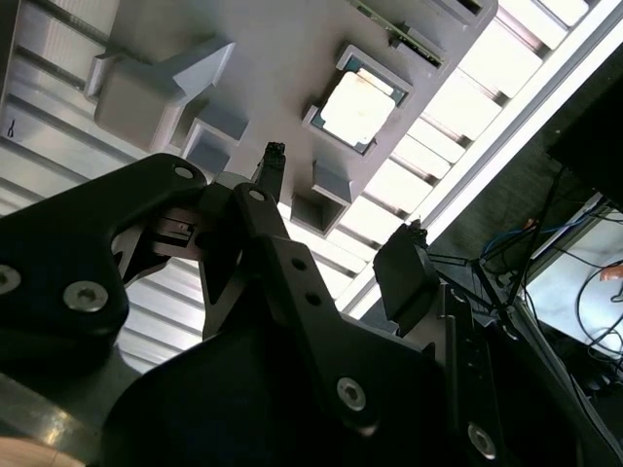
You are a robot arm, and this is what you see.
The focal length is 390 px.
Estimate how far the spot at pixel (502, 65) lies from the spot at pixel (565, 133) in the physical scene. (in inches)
42.9 inches
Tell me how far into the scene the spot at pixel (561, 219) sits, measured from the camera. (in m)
1.286 metres
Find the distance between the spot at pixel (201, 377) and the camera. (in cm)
6.2 centimetres
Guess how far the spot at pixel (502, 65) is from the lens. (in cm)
27.7 centimetres
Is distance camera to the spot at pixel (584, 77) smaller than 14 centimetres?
No
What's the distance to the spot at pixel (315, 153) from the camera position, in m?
0.309 metres
